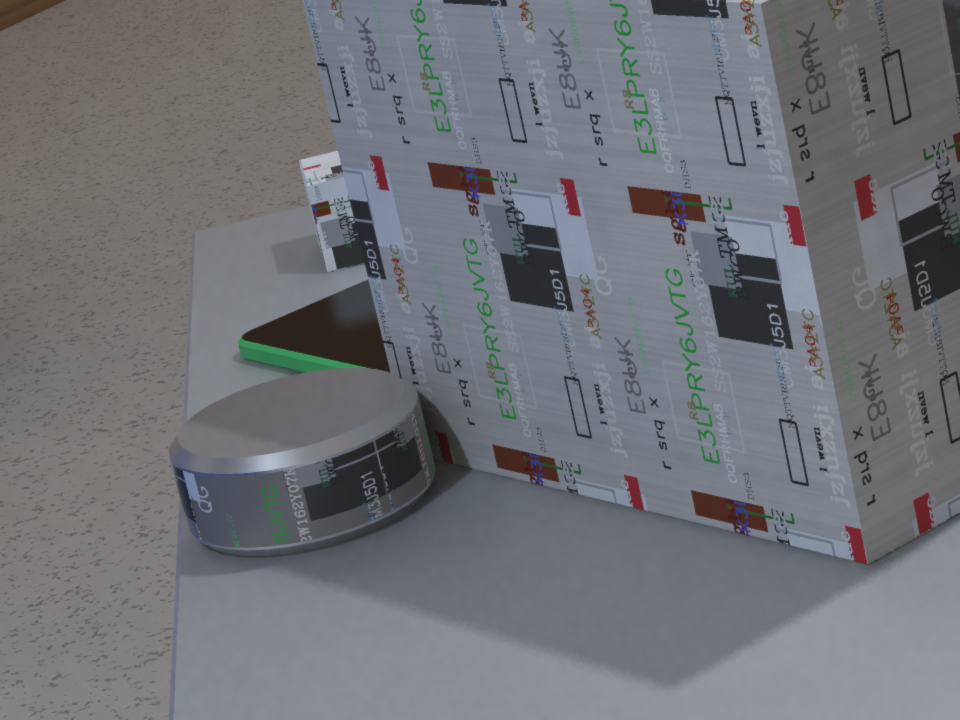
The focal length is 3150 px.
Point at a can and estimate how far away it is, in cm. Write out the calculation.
Position in the image: (302, 461)
Endpoints: (179, 493), (426, 431)
Size in pixels = √((426 − 179)² + (493 − 431)²) = 255 px
Real size ≈ 8.4 cm
Depth = focal length × real size / size in pixels = 3150 × 8.4 / 255 = 103.8 cm
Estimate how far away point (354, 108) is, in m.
1.033
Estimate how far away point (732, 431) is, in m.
0.938
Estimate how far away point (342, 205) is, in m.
1.310
